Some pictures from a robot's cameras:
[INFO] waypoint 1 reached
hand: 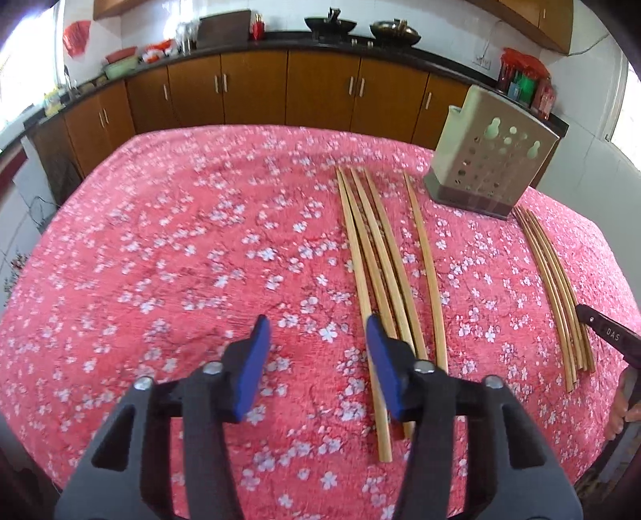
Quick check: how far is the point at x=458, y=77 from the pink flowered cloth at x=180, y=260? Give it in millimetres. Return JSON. {"estimate_mm": 1556}
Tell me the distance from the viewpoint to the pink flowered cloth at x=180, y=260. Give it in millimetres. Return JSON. {"estimate_mm": 175}
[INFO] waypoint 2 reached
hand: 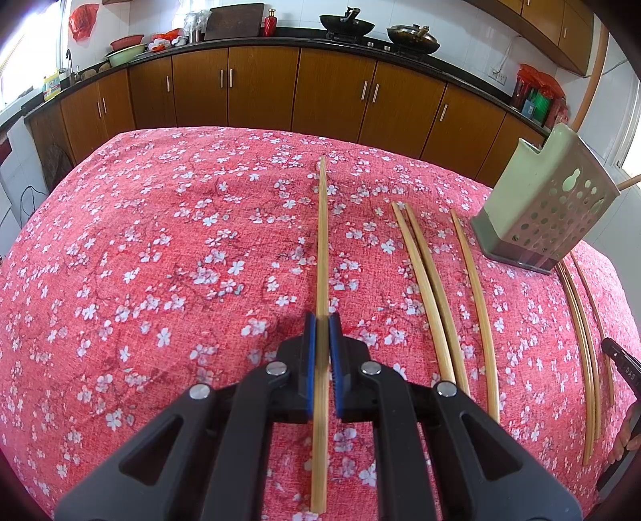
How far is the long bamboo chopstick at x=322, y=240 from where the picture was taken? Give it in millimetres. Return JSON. {"estimate_mm": 165}
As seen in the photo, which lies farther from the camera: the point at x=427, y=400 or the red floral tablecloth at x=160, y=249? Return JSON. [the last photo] {"estimate": "red floral tablecloth at x=160, y=249"}
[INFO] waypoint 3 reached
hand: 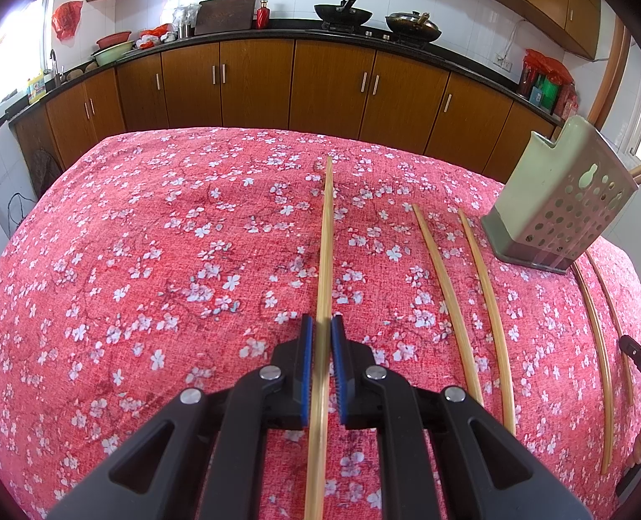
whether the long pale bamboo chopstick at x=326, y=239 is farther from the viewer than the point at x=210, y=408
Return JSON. {"estimate": true}
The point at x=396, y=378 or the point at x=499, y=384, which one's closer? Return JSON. {"estimate": "point at x=396, y=378"}
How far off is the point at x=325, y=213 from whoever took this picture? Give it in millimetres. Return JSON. {"estimate_mm": 182}
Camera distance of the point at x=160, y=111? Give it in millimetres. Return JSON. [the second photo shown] {"estimate_mm": 1124}
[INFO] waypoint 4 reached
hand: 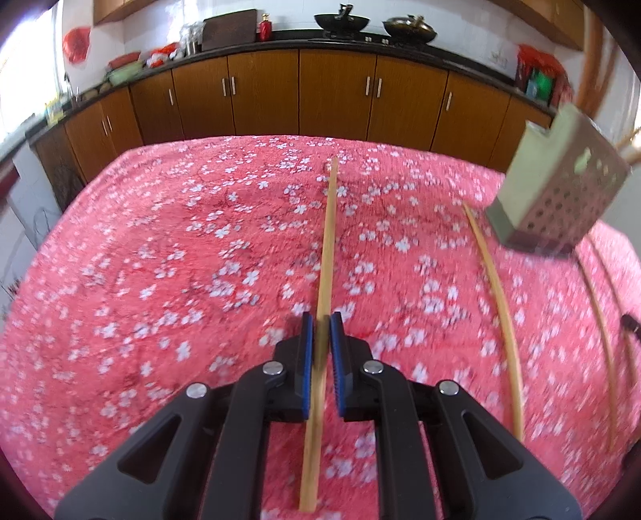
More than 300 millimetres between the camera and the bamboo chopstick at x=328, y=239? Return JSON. {"estimate": false}
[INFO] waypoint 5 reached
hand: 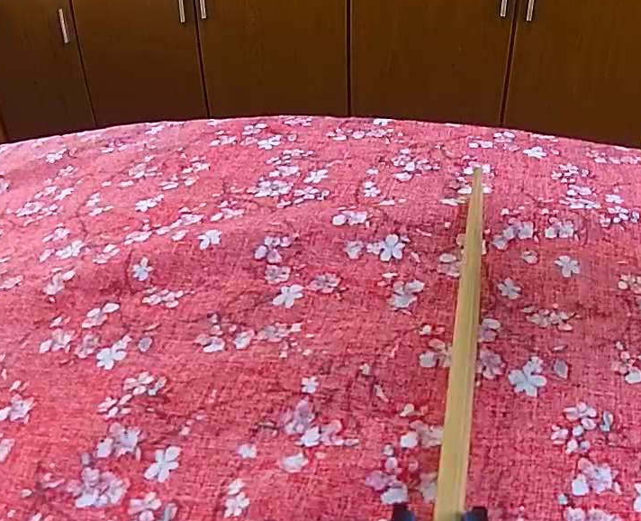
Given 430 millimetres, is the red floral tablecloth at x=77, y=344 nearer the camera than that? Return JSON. {"estimate": true}
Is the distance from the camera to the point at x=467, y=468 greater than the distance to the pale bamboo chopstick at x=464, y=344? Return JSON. {"estimate": false}
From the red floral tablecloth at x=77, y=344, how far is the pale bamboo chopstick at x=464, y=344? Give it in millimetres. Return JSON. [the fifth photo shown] {"estimate_mm": 129}
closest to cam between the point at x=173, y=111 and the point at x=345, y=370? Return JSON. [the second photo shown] {"estimate": "point at x=345, y=370"}
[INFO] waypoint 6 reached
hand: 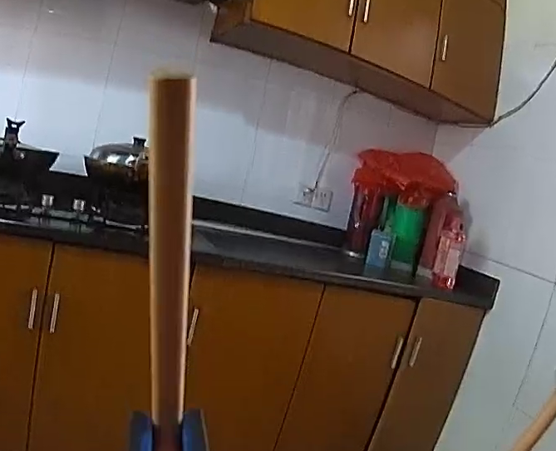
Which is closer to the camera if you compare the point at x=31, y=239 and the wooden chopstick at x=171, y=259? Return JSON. {"estimate": "wooden chopstick at x=171, y=259"}
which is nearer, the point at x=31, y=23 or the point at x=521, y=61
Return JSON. {"estimate": "point at x=31, y=23"}
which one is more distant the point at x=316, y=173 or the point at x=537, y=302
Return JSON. {"estimate": "point at x=316, y=173"}
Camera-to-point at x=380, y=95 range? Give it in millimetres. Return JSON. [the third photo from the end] {"estimate_mm": 1037}
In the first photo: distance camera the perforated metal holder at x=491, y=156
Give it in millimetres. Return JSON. {"estimate_mm": 199}
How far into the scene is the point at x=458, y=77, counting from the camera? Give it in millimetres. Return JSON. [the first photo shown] {"estimate_mm": 922}
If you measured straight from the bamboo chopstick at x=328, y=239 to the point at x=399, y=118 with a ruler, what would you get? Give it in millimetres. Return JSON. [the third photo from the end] {"estimate_mm": 1288}
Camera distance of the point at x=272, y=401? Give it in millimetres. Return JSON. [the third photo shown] {"estimate_mm": 69}
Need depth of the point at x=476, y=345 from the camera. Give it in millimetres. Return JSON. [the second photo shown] {"estimate_mm": 134}
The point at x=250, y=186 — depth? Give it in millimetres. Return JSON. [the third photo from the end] {"estimate_mm": 205}
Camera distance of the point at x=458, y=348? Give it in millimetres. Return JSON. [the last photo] {"estimate_mm": 1853}
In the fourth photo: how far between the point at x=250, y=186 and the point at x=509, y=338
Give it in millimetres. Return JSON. {"estimate_mm": 235}
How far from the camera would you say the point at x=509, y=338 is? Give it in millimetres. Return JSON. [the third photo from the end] {"estimate_mm": 120}
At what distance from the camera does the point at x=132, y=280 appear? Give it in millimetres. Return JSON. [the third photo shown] {"estimate_mm": 130}
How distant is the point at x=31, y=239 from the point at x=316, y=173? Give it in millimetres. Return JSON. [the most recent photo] {"estimate_mm": 1257}
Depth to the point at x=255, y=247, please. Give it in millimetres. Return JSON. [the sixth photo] {"estimate_mm": 1665}
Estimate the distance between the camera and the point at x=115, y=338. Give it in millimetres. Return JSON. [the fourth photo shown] {"estimate_mm": 111}
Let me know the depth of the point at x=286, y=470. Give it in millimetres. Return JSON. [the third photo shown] {"estimate_mm": 83}
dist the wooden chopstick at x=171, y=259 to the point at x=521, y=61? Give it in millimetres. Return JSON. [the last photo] {"estimate_mm": 2241}
